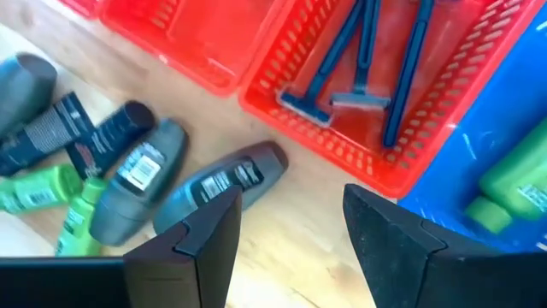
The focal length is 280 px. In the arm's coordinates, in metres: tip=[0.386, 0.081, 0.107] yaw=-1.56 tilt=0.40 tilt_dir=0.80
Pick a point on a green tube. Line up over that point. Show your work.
Green tube: pixel (513, 181)
Where the gripper would land: (328, 166)
Gap right in the picture ~ 0.113 m
Gap up in the picture ~ -0.002 m
Picture right, in the arm's axes = (cos(yaw), sin(yaw)) = (cos(-1.56), sin(-1.56)) = (0.011, -1.000)
Picture up, in the arm's axes = (-sin(yaw), cos(yaw)) = (1.000, 0.011)
Move = gap right * picture right + gap up * picture up = 0.113 * (0.011, -1.000) + (-0.002) * (1.000, 0.011) = (-0.001, -0.113) m
Target = tip + move = (0.386, 0.081) + (-0.001, -0.113) = (0.385, -0.032) m
Distance to move = sqrt((-0.001)**2 + (-0.113)**2) = 0.113 m
Lined up already (within 0.02 m)? 0.113 >= 0.02, so no
